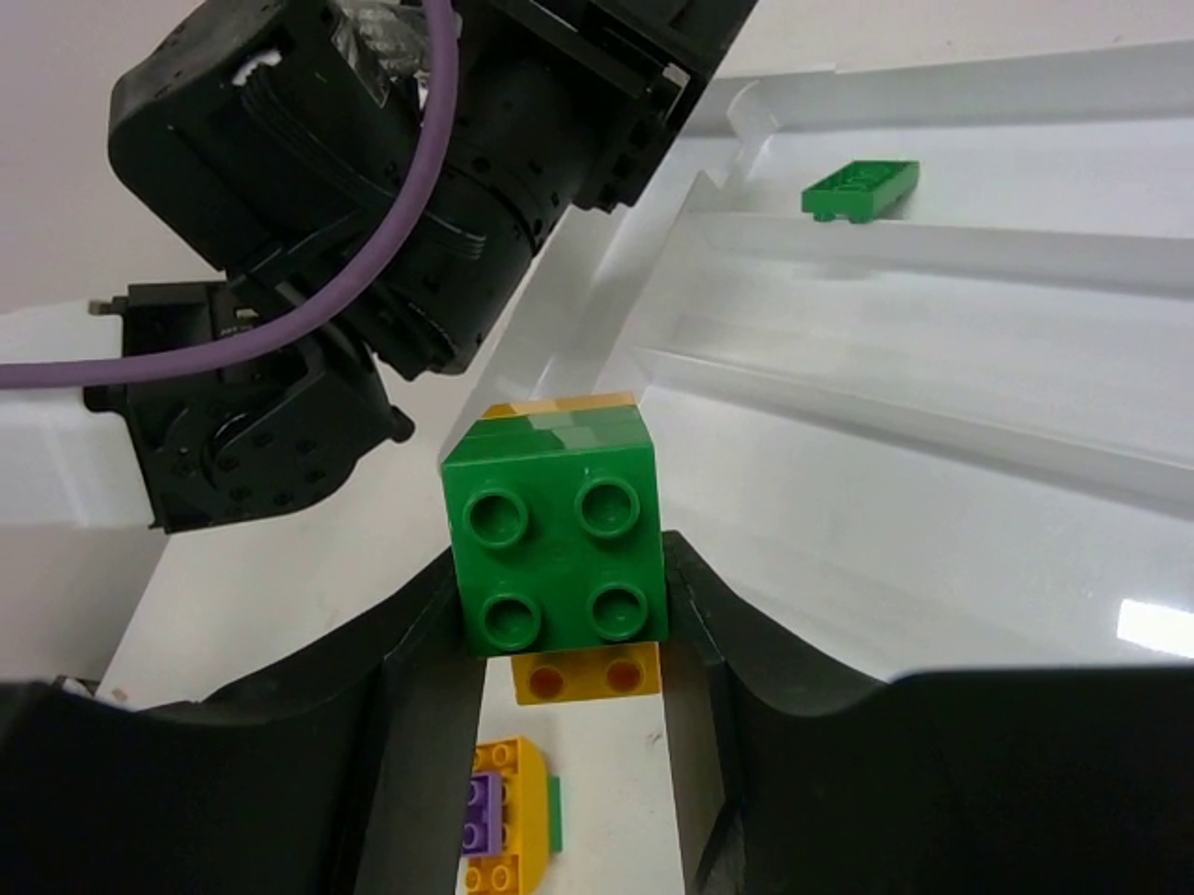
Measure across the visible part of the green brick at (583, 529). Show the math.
Physical size: about 3.1 cm
Edges: (454, 542), (658, 522)
Size in pixels = sqrt((658 - 454)^2 + (542 - 522)^2) = 205 px
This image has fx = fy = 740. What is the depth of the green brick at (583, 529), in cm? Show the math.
Depth = focal length * physical size / size in pixels = 740 * 3.1 / 205 = 11.2 cm
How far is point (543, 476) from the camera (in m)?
0.11
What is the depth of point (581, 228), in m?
0.44
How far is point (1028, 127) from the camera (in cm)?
32.4
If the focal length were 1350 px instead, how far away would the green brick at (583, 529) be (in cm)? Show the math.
Depth = focal length * physical size / size in pixels = 1350 * 3.1 / 205 = 20.4 cm
